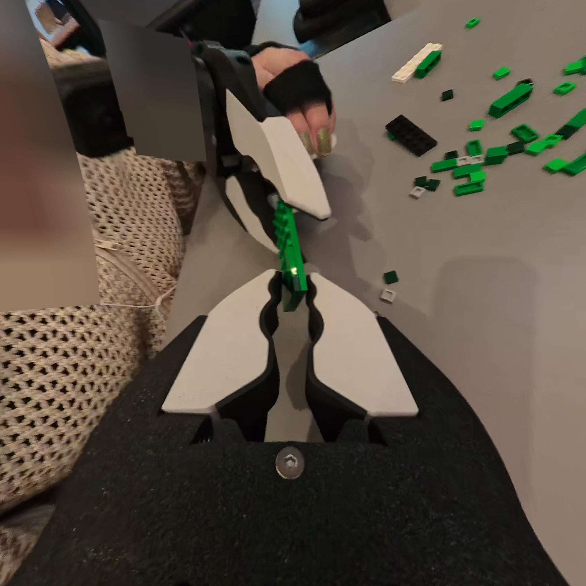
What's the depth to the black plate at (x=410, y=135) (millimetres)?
206
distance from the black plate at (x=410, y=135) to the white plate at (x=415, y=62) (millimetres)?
103
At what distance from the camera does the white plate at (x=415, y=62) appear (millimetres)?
242
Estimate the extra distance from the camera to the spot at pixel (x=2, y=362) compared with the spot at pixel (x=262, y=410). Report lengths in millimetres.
89
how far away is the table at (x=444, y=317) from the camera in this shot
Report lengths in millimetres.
149
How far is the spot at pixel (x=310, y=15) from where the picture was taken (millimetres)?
405
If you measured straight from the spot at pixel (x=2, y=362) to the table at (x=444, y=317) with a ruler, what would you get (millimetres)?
284
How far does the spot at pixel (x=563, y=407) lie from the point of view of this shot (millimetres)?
115
